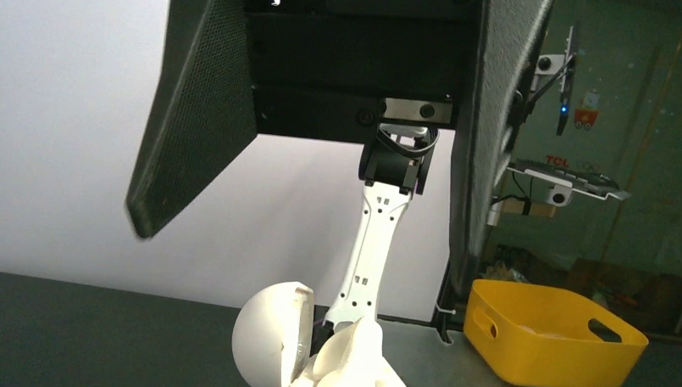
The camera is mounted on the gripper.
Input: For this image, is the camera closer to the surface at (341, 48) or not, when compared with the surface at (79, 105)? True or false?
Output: true
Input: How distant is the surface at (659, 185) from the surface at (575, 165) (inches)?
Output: The surface at (575, 165) and the surface at (659, 185) are 27.5 inches apart.
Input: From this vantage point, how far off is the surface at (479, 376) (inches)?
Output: The distance between the lens and the surface at (479, 376) is 26.1 inches.
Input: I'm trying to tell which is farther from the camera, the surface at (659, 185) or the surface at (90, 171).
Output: Of the surface at (659, 185) and the surface at (90, 171), the one sitting further away is the surface at (659, 185).
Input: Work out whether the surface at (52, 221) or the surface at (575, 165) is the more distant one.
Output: From the camera's viewpoint, the farther of the surface at (52, 221) and the surface at (575, 165) is the surface at (575, 165).
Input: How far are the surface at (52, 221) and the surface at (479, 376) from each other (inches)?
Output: The surface at (52, 221) and the surface at (479, 376) sit about 33.7 inches from each other.
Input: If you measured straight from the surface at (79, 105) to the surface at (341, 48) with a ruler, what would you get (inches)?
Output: distance from the surface at (79, 105) to the surface at (341, 48) is roughly 28.7 inches
